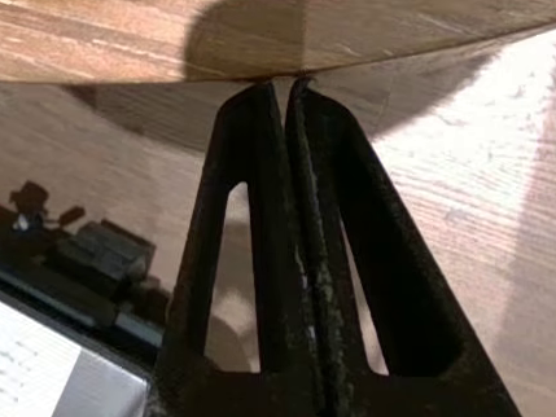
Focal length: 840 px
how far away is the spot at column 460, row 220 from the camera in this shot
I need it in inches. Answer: 25.9
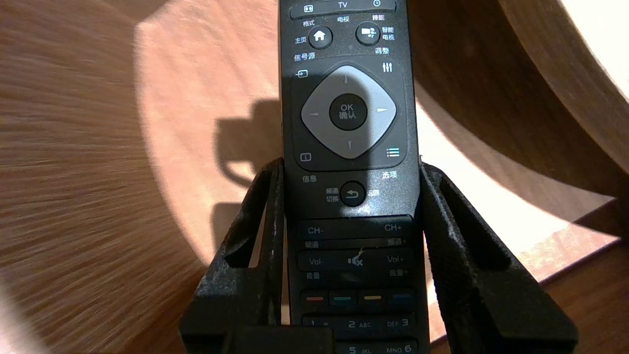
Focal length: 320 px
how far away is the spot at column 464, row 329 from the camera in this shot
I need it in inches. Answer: 2.5
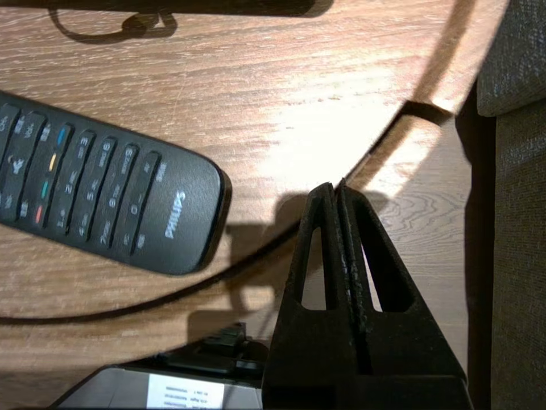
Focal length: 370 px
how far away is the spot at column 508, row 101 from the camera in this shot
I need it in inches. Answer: 18.9
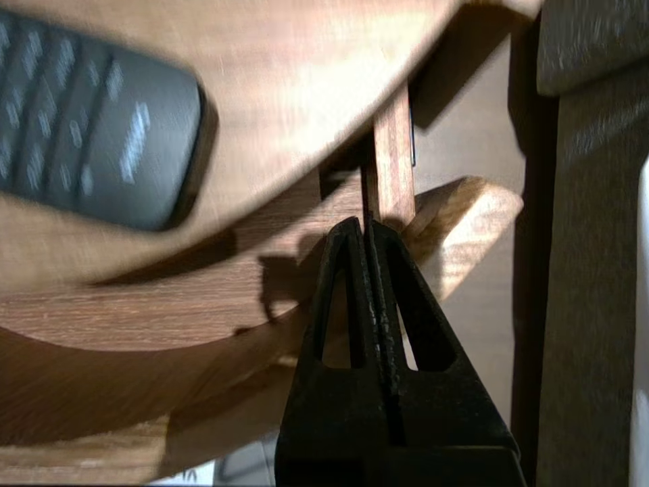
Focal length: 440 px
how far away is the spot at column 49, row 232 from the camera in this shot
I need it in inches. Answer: 5.0
